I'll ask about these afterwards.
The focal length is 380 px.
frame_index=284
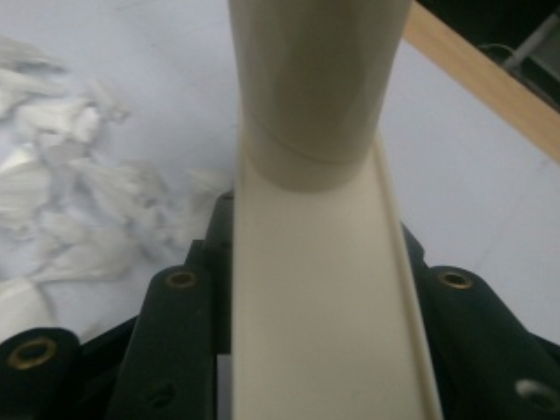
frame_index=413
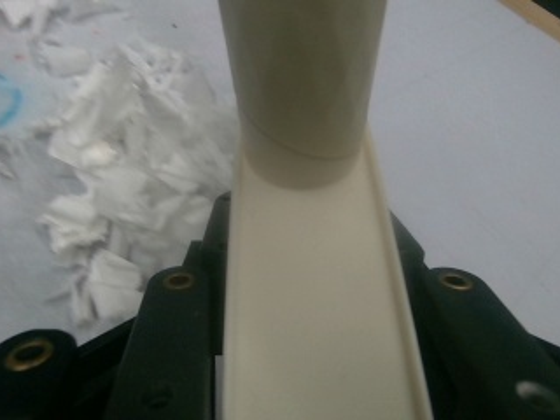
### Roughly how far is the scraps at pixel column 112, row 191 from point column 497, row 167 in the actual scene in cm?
20.1 centimetres.

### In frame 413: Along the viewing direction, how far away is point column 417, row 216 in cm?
18.5 centimetres.

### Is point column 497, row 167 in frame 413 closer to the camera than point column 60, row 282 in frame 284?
No.

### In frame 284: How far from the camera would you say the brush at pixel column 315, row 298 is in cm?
7.3 centimetres.

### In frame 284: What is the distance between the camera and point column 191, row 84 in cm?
17.7 centimetres.

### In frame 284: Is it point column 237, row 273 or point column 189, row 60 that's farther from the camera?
Point column 189, row 60.

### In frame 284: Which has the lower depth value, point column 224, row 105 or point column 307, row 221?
Point column 307, row 221.

